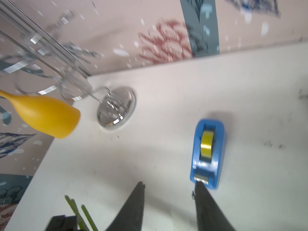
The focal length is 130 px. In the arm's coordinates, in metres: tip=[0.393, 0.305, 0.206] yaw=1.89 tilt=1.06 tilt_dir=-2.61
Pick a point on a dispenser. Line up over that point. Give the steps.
Dispenser: pixel (207, 153)
Where the gripper would land: (205, 196)
Error right in the image ≈ 0.019 m
Error up in the image ≈ 0.059 m
Image right, in the arm's axes = (cos(yaw), sin(yaw)) = (cos(1.89), sin(1.89)) = (-0.314, 0.949)
Image up, in the arm's axes = (-sin(yaw), cos(yaw)) = (-0.949, -0.314)
Move = error right · image right + error up · image up = 0.019 · (-0.314, 0.949) + 0.059 · (-0.949, -0.314) = (-0.062, 0.000) m
New position = tip + move = (0.393, 0.305) + (-0.062, 0.000) = (0.331, 0.305) m
Distance to move = √((-0.062)² + 0.000²) = 0.062 m
Lined up before the move (within 0.02 m)? 0.062 ≥ 0.02, so no
